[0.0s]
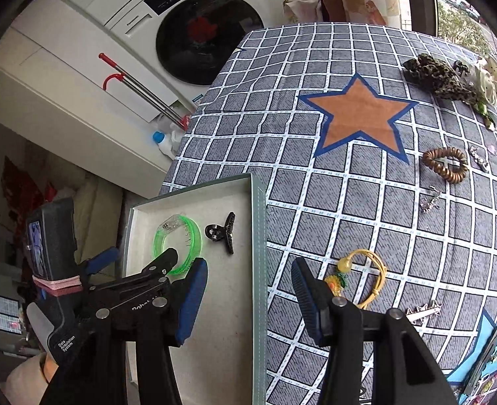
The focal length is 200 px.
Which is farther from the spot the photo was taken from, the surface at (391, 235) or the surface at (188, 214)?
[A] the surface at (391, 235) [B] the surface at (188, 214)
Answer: B
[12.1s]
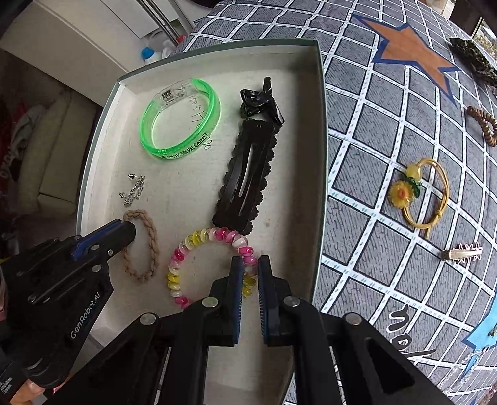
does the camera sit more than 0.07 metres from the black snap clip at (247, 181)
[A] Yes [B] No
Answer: A
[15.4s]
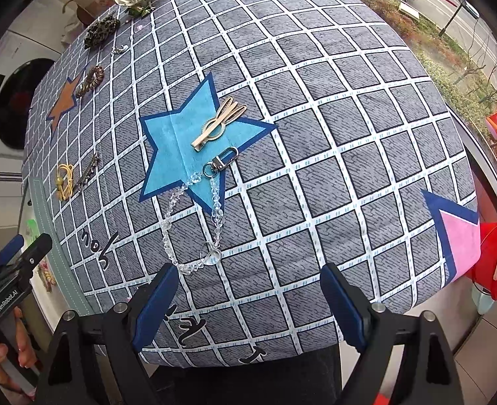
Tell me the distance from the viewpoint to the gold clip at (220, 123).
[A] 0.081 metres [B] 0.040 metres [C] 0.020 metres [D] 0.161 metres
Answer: D
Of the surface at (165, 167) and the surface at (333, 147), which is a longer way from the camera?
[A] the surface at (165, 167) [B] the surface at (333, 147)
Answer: A
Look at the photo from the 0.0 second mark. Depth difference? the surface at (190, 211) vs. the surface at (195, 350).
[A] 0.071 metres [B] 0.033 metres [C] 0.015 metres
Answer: A
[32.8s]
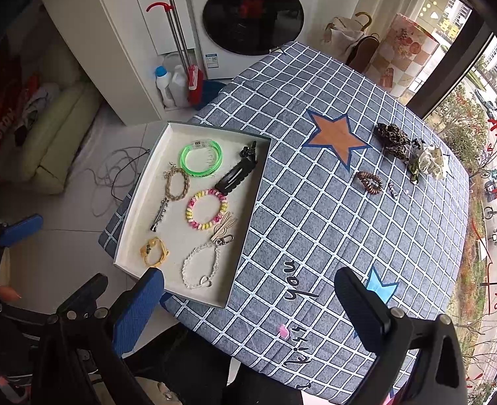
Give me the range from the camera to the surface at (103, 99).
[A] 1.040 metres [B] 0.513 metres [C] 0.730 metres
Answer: A
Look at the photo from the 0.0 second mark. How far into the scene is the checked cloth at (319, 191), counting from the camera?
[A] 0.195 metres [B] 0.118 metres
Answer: A
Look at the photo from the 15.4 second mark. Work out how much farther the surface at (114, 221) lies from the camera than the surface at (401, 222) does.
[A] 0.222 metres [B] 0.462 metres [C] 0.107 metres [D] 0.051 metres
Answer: D
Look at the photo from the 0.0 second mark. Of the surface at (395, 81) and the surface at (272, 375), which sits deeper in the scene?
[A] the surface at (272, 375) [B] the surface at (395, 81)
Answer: B
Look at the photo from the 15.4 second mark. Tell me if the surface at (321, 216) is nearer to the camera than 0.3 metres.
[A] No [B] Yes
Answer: B
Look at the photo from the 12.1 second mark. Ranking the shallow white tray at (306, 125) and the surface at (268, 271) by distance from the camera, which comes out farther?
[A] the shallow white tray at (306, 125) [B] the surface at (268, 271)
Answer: A
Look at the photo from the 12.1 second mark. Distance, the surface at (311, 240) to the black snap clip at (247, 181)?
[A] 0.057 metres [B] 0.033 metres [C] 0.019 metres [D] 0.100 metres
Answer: A
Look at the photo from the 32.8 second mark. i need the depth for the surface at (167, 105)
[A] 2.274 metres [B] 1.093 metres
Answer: B
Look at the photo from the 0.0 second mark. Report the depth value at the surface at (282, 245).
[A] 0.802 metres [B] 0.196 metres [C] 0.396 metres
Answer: B
